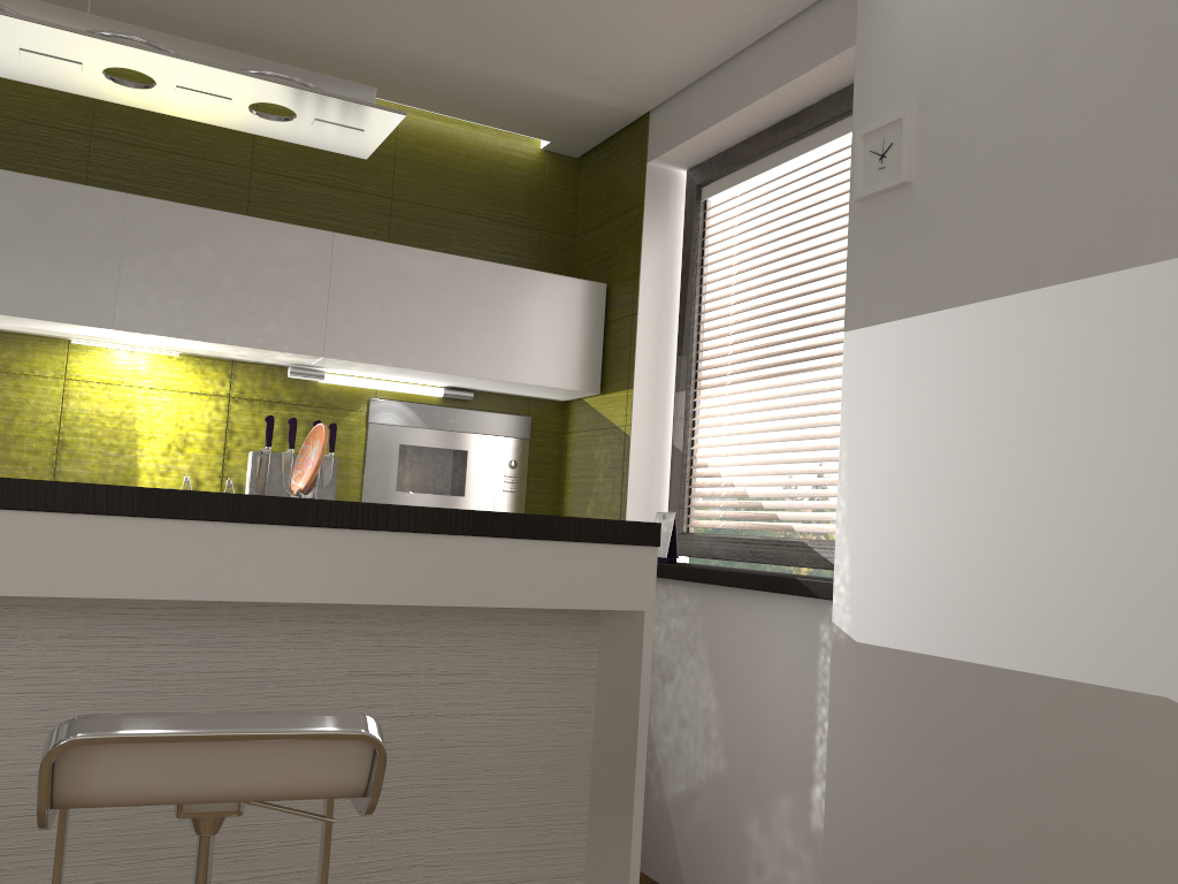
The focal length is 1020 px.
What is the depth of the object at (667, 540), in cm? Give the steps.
Edge pixels: (665, 512), (667, 561)
Actual span ≈ 16.9 cm
Span in the image = sqrt((667 - 665)^2 + (561 - 512)^2) = 49 px
Distance = focal length * actual span / span in the image = 1020 * 16.9 / 49 = 351.8 cm
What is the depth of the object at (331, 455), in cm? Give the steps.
Edge pixels: (333, 422), (324, 488)
Actual span ≈ 23.3 cm
Span in the image = sqrt((333 - 324)^2 + (488 - 422)^2) = 67 px
Distance = focal length * actual span / span in the image = 1020 * 23.3 / 67 = 354.7 cm
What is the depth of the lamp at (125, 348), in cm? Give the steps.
Edge pixels: (69, 340), (180, 355)
Actual span ≈ 37.9 cm
Span in the image = sqrt((180 - 69)^2 + (355 - 340)^2) = 112 px
Distance = focal length * actual span / span in the image = 1020 * 37.9 / 112 = 345.2 cm
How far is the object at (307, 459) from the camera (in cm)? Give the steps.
Edge pixels: (321, 422), (296, 495)
Actual span ≈ 18.3 cm
Span in the image = sqrt((321 - 296)^2 + (495 - 422)^2) = 77 px
Distance = focal length * actual span / span in the image = 1020 * 18.3 / 77 = 242.4 cm
